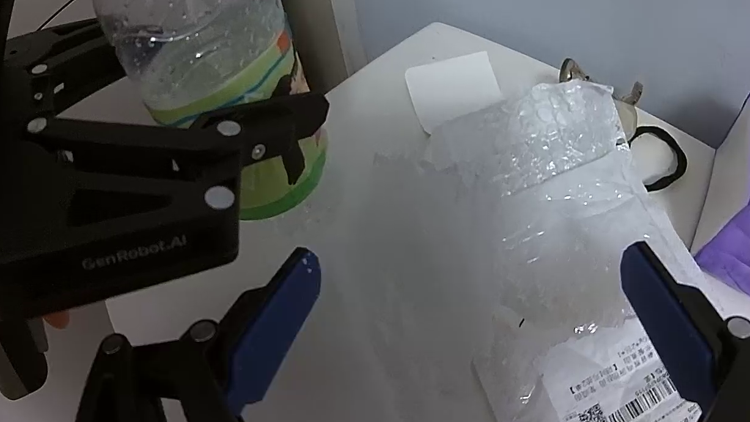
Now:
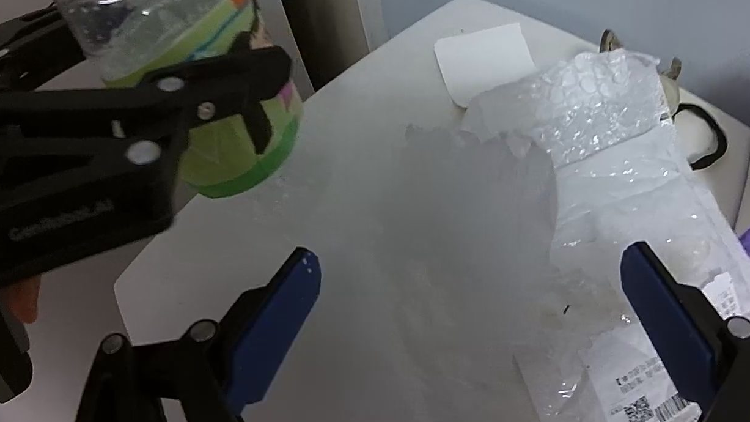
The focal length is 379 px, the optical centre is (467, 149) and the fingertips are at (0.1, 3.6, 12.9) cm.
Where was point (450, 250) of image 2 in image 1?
[416, 267]
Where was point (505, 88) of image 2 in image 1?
[467, 118]
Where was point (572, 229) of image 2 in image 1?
[528, 248]
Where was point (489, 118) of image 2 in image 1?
[451, 146]
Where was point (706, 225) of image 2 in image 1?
[660, 244]
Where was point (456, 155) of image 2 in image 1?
[421, 180]
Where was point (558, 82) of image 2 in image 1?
[516, 112]
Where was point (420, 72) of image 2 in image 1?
[393, 98]
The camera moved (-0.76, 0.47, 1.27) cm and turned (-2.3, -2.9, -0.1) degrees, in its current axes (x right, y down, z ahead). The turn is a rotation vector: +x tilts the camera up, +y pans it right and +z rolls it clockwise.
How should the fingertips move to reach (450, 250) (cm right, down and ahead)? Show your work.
Same point in image 1: (416, 267)
Lens distortion: too large to triangulate
Estimated depth ≈ 15.0 cm
Right of the camera = (x - centre x) × depth / focal length = (450 - 467) × 15.0 / 379 = -0.7 cm
Down from the camera = (y - centre y) × depth / focal length = (250 - 149) × 15.0 / 379 = 4.0 cm
From the fingertips = (right, down, depth) - fingertips = (-0.7, 4.0, 15.0) - (0.1, 3.6, 12.9) = (-0.8, 0.4, 2.1) cm
If I closed now, would that point be between the fingertips? no
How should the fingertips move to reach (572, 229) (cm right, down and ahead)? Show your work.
Same point in image 1: (528, 248)
Lens distortion: too large to triangulate
Estimated depth ≈ 14.2 cm
Right of the camera ≈ 4.1 cm
Down from the camera ≈ 3.1 cm
From the fingertips = (right, down, depth) - fingertips = (4.1, 3.1, 14.2) - (0.1, 3.6, 12.9) = (4.0, -0.5, 1.3) cm
If I closed now, would that point be between the fingertips? maybe
